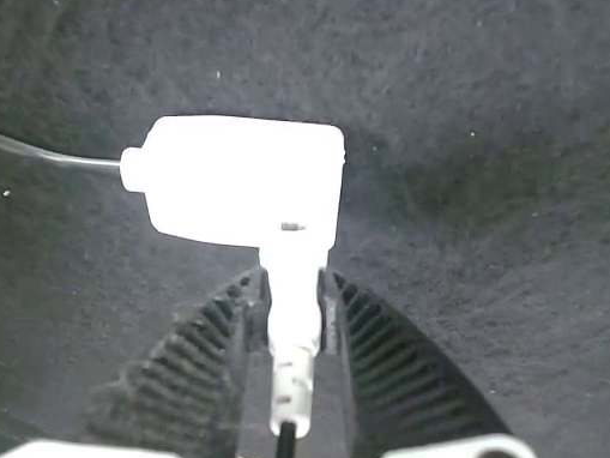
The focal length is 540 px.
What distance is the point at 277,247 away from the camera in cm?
13.2

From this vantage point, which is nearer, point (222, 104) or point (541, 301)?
point (222, 104)

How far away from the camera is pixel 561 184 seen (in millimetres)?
141

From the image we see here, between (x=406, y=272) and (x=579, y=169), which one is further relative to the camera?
(x=406, y=272)

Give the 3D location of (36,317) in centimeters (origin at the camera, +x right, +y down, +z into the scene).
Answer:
(-9.7, 3.2, 20.2)

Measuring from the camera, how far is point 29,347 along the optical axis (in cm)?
21.4

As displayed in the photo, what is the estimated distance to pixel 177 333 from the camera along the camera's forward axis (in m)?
0.11

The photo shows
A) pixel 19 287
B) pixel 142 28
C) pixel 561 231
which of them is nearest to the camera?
pixel 142 28

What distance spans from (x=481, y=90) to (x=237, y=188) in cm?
6.3

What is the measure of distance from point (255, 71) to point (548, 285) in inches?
4.19

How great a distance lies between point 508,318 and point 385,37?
0.10 m

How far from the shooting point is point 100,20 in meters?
0.13

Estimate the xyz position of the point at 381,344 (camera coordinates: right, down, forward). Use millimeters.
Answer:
(15, 22, 104)

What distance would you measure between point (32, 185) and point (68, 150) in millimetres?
19

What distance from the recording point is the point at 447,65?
125 mm

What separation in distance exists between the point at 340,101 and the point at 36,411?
200mm

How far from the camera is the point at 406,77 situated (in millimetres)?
127

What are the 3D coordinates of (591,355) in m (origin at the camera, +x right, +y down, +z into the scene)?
(0.095, 0.042, 0.179)

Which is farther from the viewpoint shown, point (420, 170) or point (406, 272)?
point (406, 272)

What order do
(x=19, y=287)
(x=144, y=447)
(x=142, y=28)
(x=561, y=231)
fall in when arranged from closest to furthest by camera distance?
1. (x=144, y=447)
2. (x=142, y=28)
3. (x=561, y=231)
4. (x=19, y=287)

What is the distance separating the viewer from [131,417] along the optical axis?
3.41 inches

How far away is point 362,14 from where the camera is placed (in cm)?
12.0

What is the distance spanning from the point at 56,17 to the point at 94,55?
0.01 meters
